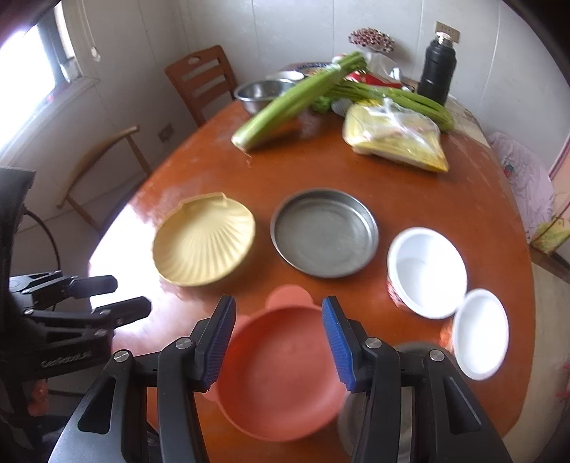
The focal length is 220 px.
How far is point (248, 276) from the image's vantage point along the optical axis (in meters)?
0.272

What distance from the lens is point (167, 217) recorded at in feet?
0.990

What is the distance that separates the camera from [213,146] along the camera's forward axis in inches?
16.84

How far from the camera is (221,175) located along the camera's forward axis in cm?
37.5

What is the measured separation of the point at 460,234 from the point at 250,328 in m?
0.350

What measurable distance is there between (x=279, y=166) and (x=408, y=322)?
1.048 feet

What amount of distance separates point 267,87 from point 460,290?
0.612 metres

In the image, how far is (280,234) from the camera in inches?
11.56

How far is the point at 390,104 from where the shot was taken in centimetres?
33.0

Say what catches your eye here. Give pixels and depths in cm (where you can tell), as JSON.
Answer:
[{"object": "salmon-pink plate", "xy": [281, 374], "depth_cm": 20.7}, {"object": "smaller white bowl", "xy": [479, 333]}, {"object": "red-patterned white bowl", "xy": [426, 272], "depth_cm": 24.5}]

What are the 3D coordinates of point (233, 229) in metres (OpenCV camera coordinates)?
(-0.066, -0.020, 0.299)

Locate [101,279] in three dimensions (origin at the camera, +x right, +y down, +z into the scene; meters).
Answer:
(-0.171, 0.034, 0.156)

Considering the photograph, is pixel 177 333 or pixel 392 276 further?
pixel 177 333

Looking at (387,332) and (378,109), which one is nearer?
(387,332)

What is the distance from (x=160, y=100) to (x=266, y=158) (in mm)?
1040

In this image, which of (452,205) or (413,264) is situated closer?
(413,264)

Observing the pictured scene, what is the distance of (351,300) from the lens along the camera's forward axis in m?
0.246

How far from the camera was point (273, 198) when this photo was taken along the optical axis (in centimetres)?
33.4
